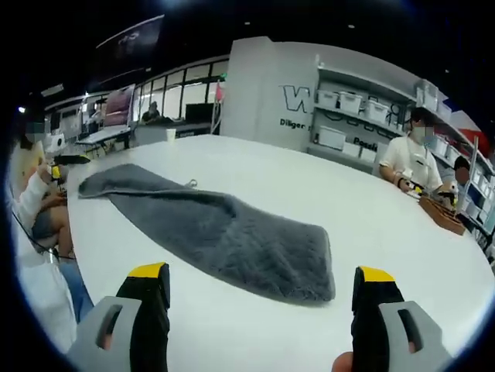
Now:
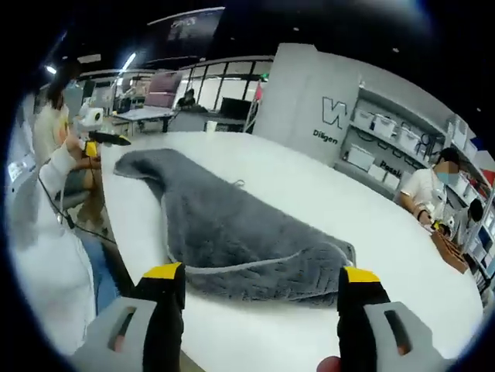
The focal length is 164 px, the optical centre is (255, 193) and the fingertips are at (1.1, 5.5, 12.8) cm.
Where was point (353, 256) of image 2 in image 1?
[329, 240]
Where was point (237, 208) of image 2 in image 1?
[199, 210]
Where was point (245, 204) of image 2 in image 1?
[206, 206]
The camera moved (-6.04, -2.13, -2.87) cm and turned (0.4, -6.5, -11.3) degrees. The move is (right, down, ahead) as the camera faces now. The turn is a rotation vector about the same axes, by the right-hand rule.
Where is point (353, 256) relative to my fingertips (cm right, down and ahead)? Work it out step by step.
Match in image 1: (329, 240)
Lens distortion: too large to triangulate
Estimated depth ≈ 28.6 cm
Right of the camera ≈ 20.9 cm
Down from the camera ≈ 13.4 cm
From the fingertips = (right, down, depth) - fingertips = (20.9, 13.4, 28.6) - (1.1, 5.5, 12.8) = (19.8, 7.9, 15.8) cm
Between the fingers? no
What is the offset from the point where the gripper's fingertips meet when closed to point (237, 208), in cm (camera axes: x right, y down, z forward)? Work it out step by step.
Match in image 1: (199, 210)
Lens distortion: too large to triangulate
Estimated depth ≈ 35.2 cm
Right of the camera = (x - centre x) * depth / focal length = (237 - 255) * 35.2 / 164 = -3.9 cm
Down from the camera = (y - centre y) * depth / focal length = (208 - 193) * 35.2 / 164 = 3.2 cm
From the fingertips = (right, down, depth) - fingertips = (-3.9, 3.2, 35.2) - (1.1, 5.5, 12.8) = (-5.0, -2.3, 22.4) cm
Between the fingers? no
